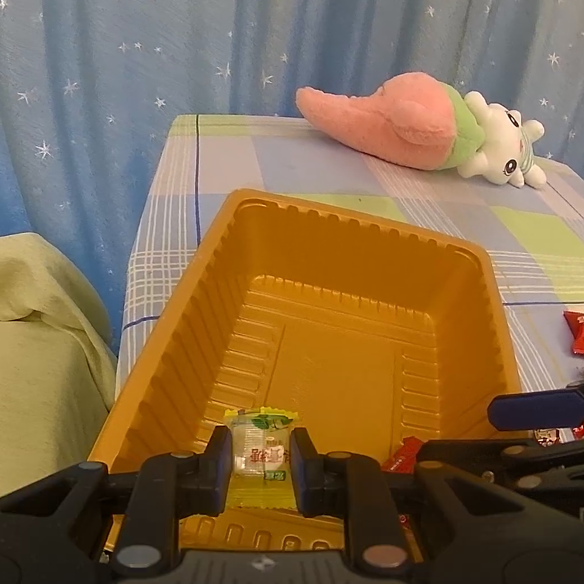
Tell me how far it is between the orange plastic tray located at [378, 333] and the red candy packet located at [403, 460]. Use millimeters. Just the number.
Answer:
125
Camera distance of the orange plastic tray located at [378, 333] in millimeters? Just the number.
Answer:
321
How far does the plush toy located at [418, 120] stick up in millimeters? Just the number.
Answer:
117
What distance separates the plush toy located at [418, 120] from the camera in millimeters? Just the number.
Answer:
433
